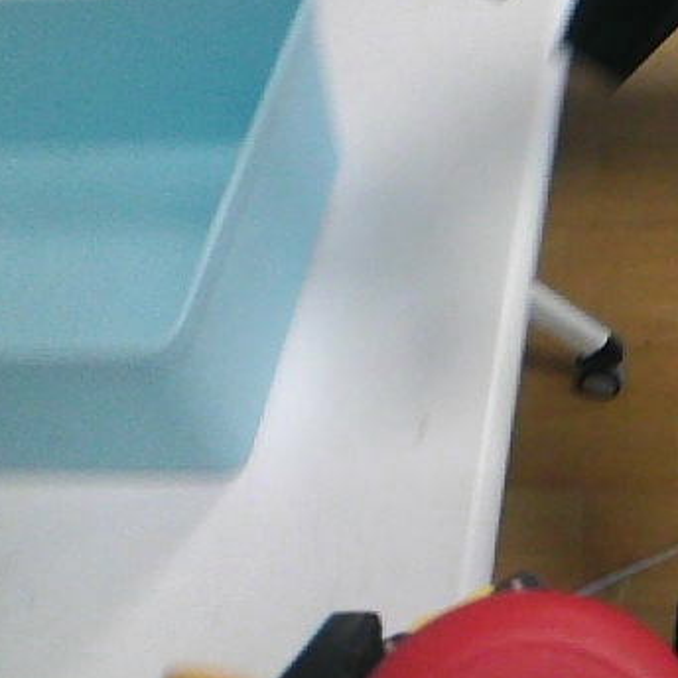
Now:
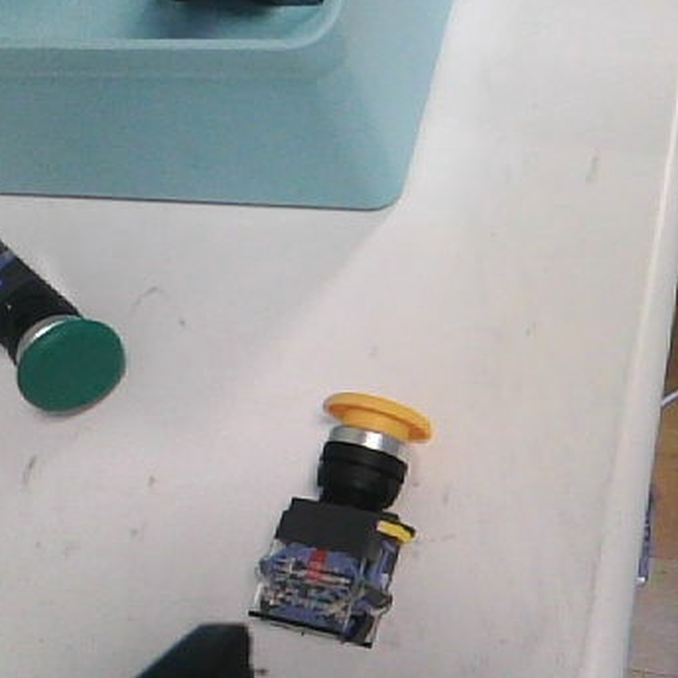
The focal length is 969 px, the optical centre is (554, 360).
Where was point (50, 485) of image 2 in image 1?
out of view
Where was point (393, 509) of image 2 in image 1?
out of view
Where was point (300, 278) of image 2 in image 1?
[147, 549]
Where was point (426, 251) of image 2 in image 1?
[269, 517]
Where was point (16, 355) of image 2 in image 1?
out of view
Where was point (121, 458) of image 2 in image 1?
out of view
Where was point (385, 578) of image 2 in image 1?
out of view
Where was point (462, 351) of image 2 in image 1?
[299, 613]
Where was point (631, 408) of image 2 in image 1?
hidden
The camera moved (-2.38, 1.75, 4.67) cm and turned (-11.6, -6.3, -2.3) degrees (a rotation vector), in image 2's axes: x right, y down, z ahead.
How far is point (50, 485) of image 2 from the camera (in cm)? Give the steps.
Same point in image 1: out of view, so can't triangulate
Depth ~ 32.3 cm
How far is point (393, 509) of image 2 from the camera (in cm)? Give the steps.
Same point in image 1: out of view, so can't triangulate
Depth ~ 30.4 cm
